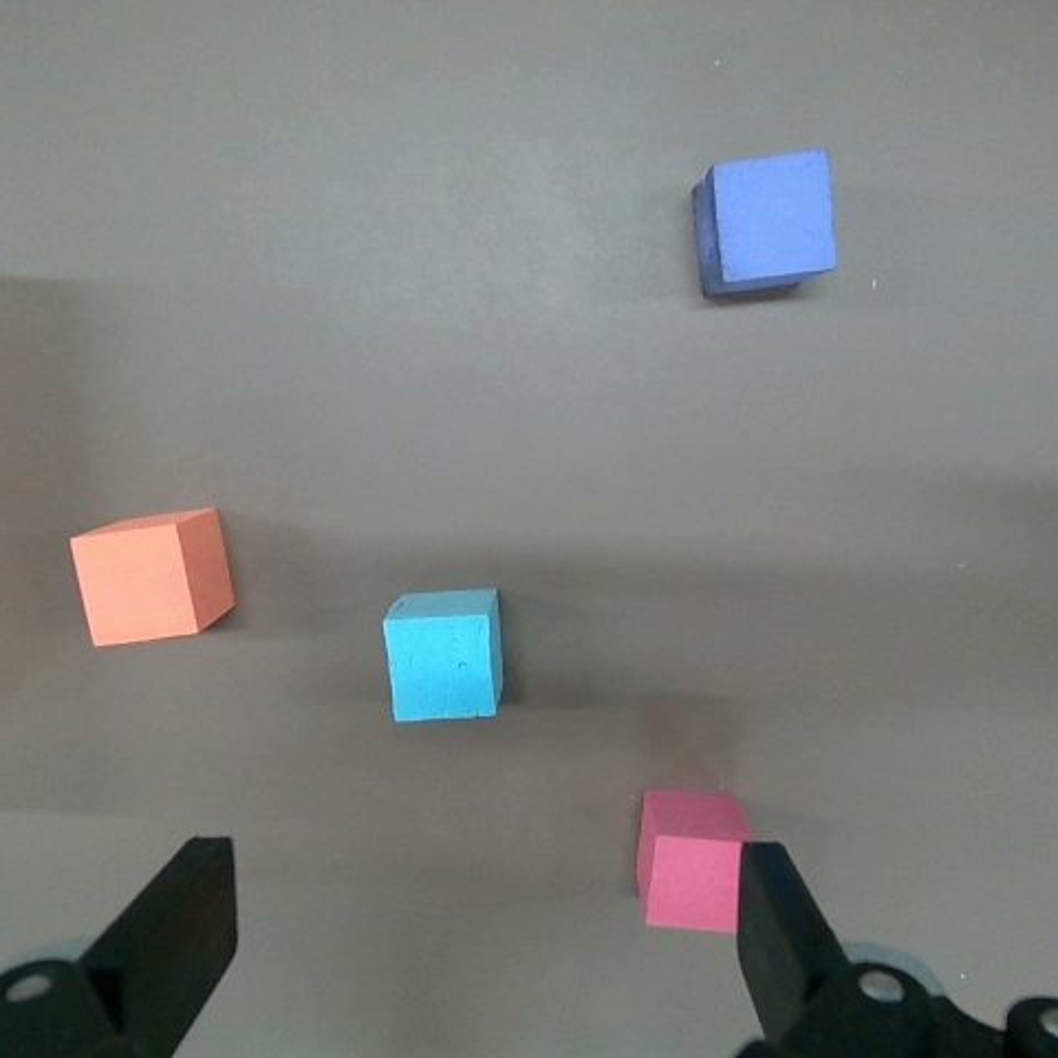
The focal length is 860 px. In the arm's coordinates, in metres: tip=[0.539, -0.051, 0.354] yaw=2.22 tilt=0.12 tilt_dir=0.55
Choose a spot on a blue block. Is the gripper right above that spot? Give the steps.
Blue block: at (441, 633)
Spot straight below the gripper: (534, 519)
Error right in the picture ≈ -0.051 m
Error up in the picture ≈ -0.051 m
Picture right, in the arm's axes = (cos(yaw), sin(yaw)) = (cos(2.22), sin(2.22)) = (-0.605, 0.797)
Picture up, in the arm's axes = (-sin(yaw), cos(yaw)) = (-0.797, -0.605)
Move = error right · picture right + error up · picture up = -0.051 · (-0.605, 0.797) + (-0.051) · (-0.797, -0.605) = (0.072, -0.010) m
Goal = tip + move = (0.539, -0.051) + (0.072, -0.010) = (0.611, -0.061) m
Length of the move = √(0.072² + (-0.010)²) = 0.073 m
Lined up (within 0.02 m)? 0.073 ≥ 0.02, so no
